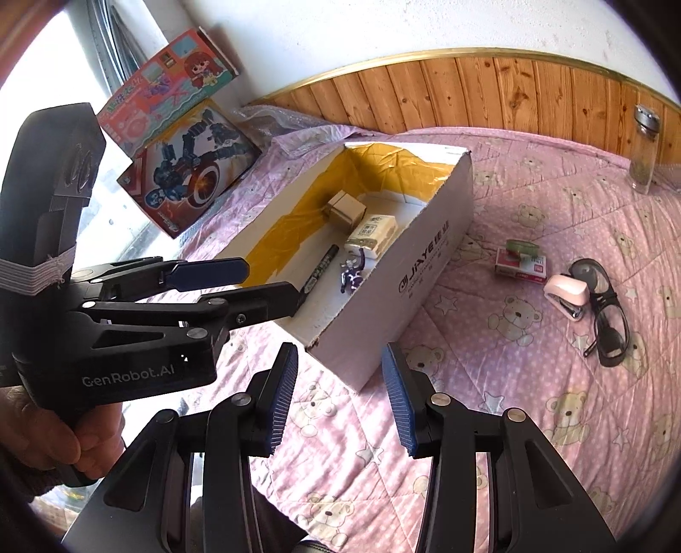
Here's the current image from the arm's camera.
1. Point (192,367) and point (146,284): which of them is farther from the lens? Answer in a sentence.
When point (192,367) and point (146,284) are compared by camera distance, the farther is point (146,284).
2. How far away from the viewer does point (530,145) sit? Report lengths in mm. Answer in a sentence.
The image puts point (530,145) at a depth of 420 mm.
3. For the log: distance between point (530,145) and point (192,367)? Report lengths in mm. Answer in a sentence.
The segment joining point (530,145) and point (192,367) has a length of 694 mm.
